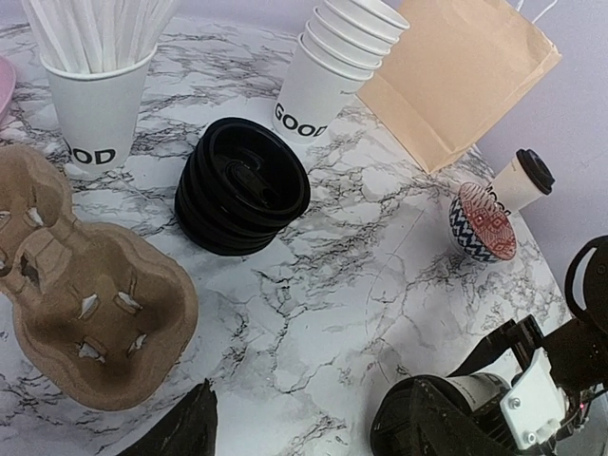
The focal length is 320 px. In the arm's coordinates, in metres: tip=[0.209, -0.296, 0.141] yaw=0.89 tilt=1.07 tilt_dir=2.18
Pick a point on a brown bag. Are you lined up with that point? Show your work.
Brown bag: pixel (471, 56)
Spot straight below the gripper: (227, 407)
Error right in the picture ≈ 0.218 m
Error up in the picture ≈ 0.373 m
Picture right, in the arm's axes = (cos(yaw), sin(yaw)) = (cos(0.89), sin(0.89)) = (0.629, 0.777)
Picture up, in the arm's axes = (-sin(yaw), cos(yaw)) = (-0.777, 0.629)
Move = error right × picture right + error up × picture up = 0.218 × (0.629, 0.777) + 0.373 × (-0.777, 0.629) = (-0.153, 0.404) m
Target = tip + move = (0.209, -0.296) + (-0.153, 0.404) = (0.056, 0.108) m
Length of the move = √((-0.153)² + 0.404²) = 0.432 m
Lined up (within 0.02 m)? 0.432 ≥ 0.02, so no
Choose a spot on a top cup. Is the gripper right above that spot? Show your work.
Top cup: pixel (374, 14)
Spot straight below the gripper: (227, 407)
Error right in the picture ≈ 0.043 m
Error up in the picture ≈ 0.274 m
Picture right, in the arm's axes = (cos(yaw), sin(yaw)) = (cos(0.89), sin(0.89)) = (0.629, 0.777)
Picture up, in the arm's axes = (-sin(yaw), cos(yaw)) = (-0.777, 0.629)
Move = error right × picture right + error up × picture up = 0.043 × (0.629, 0.777) + 0.274 × (-0.777, 0.629) = (-0.186, 0.206) m
Target = tip + move = (0.209, -0.296) + (-0.186, 0.206) = (0.023, -0.090) m
Length of the move = √((-0.186)² + 0.206²) = 0.278 m
Lined up (within 0.02 m)? 0.278 ≥ 0.02, so no
